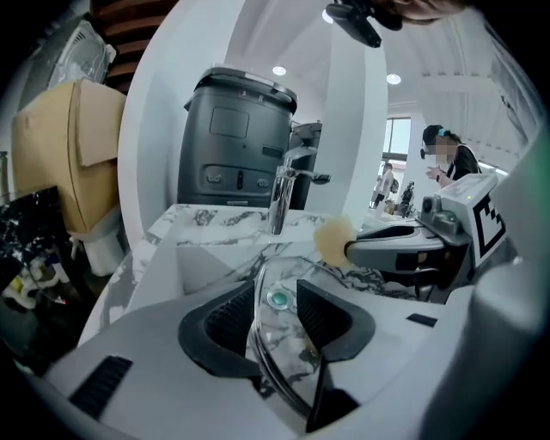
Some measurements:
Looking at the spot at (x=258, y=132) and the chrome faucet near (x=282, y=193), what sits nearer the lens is the chrome faucet near (x=282, y=193).
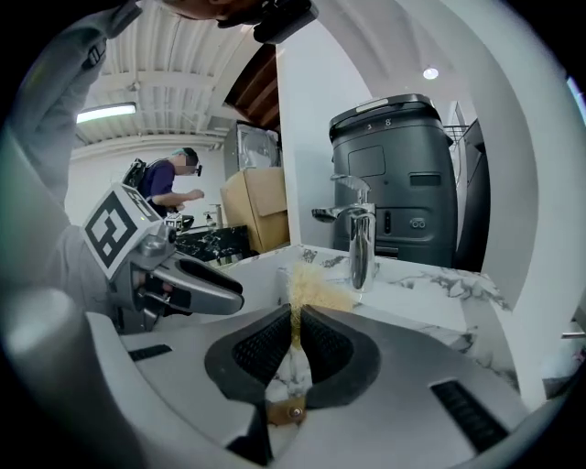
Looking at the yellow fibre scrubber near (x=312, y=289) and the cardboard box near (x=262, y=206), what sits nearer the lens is the yellow fibre scrubber.
